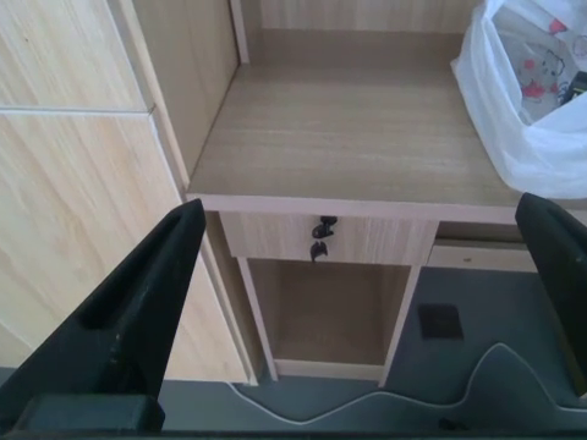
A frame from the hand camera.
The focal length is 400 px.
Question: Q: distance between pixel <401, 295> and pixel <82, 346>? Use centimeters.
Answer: 60.8

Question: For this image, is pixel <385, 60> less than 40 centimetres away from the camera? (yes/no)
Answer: No

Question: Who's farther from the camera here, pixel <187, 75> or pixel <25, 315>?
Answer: pixel <25, 315>

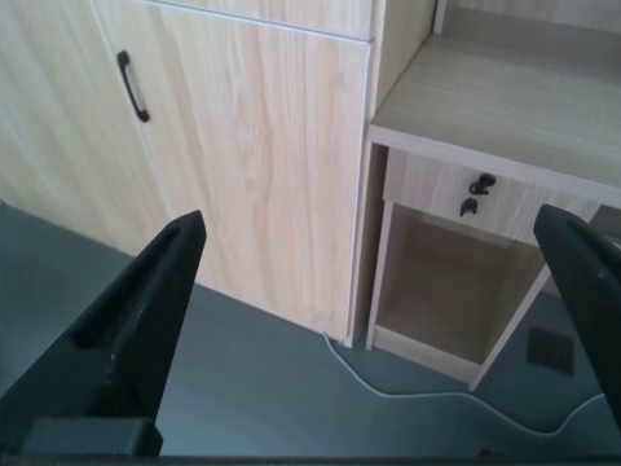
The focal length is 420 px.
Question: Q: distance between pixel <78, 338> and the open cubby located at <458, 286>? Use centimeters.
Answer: 96.7

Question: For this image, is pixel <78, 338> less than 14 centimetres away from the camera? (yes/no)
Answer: Yes

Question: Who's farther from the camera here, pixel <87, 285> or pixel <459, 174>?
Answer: pixel <87, 285>

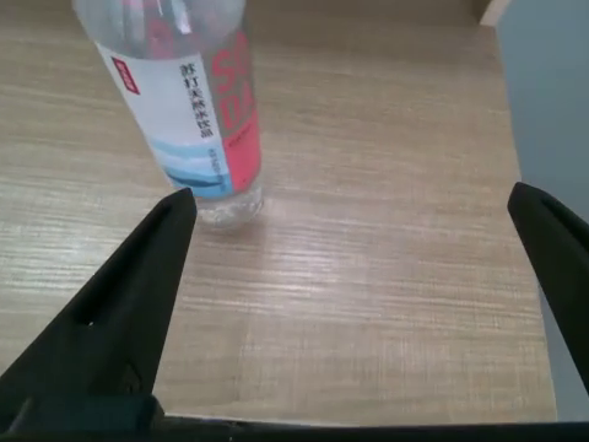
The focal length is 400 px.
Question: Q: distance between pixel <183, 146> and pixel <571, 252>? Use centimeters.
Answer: 15.3

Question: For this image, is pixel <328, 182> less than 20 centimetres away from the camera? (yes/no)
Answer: No

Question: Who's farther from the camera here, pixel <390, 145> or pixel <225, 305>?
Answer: pixel <390, 145>

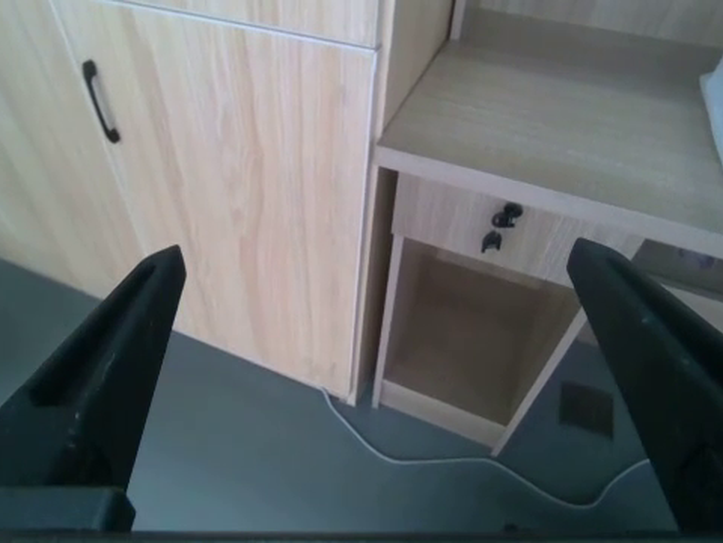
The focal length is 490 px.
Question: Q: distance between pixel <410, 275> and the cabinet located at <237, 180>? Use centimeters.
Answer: 30.4

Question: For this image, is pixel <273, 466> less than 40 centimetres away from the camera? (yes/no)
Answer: No

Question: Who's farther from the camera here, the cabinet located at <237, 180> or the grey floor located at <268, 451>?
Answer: grey floor

